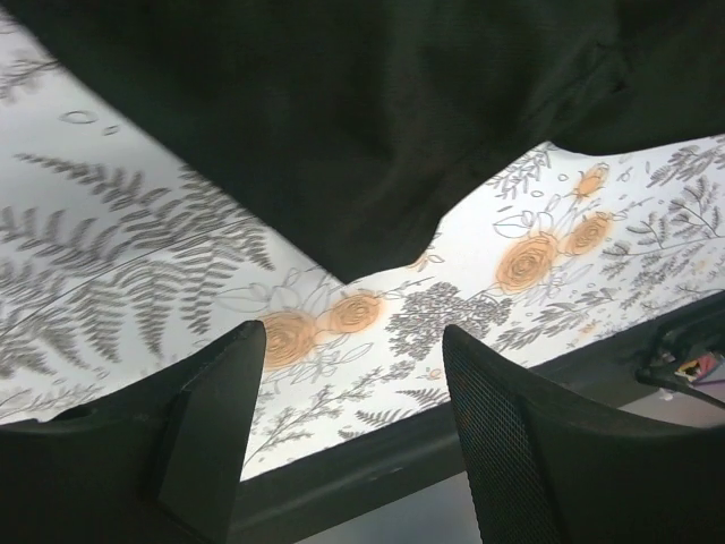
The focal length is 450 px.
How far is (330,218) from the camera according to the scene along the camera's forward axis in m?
0.183

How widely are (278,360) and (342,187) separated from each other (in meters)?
0.103

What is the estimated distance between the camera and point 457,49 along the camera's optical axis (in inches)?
6.15

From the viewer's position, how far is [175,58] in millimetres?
132

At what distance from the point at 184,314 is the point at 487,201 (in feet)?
0.497

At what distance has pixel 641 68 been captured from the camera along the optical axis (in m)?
0.186

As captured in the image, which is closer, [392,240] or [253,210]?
[253,210]

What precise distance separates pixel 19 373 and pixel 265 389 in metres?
0.111

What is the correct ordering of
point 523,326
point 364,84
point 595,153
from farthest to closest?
point 523,326
point 595,153
point 364,84

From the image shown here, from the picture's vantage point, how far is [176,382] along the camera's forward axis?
0.297ft

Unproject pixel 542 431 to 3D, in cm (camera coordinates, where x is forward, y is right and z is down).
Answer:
(6.8, 2.9, 2.4)

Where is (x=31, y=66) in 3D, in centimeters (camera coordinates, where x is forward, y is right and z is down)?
(12.5, -9.2, -6.0)

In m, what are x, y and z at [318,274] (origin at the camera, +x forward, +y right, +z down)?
(0.208, -0.016, -0.001)

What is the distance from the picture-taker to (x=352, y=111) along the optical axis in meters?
0.159

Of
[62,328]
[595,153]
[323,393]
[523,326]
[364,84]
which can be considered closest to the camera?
[364,84]

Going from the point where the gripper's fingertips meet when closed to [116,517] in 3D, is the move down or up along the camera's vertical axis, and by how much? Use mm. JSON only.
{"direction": "down", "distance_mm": 17}

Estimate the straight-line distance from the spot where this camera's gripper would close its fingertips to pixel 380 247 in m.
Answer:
0.059

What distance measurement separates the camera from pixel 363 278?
0.219 metres

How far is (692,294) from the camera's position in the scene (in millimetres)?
352

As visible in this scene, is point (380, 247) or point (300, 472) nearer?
point (380, 247)

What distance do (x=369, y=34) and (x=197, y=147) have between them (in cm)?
6.9

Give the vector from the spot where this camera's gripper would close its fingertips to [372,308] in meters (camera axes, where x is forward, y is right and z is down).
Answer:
(0.084, 0.011, -0.001)

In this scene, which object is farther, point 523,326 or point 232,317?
point 523,326

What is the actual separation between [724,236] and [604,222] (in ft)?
0.433

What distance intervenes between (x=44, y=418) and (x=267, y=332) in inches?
4.25

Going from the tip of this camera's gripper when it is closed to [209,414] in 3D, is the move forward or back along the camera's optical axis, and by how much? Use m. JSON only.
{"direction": "back", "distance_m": 0.054}

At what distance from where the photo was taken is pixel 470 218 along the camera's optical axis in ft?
0.720
